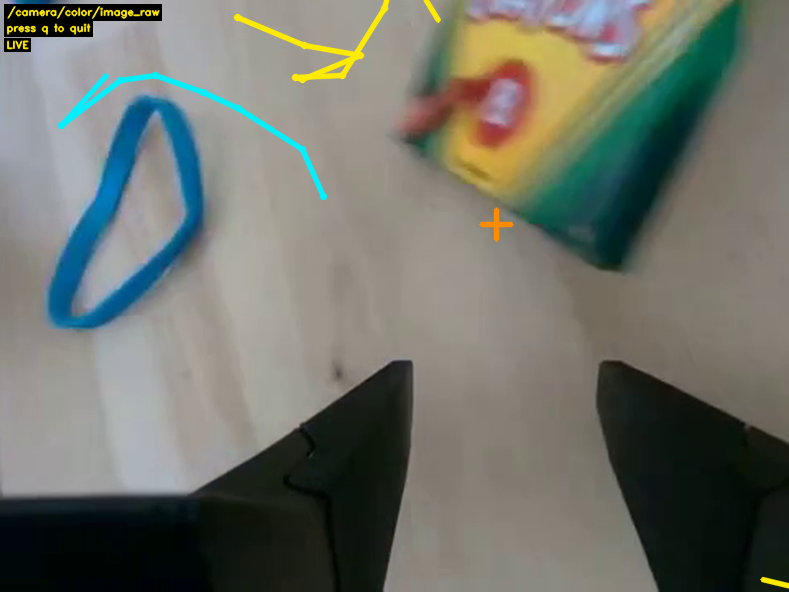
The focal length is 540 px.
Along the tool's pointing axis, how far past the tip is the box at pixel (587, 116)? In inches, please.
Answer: 0.3 inches
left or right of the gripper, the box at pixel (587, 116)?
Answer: right
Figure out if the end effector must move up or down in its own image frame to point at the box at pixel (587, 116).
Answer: up
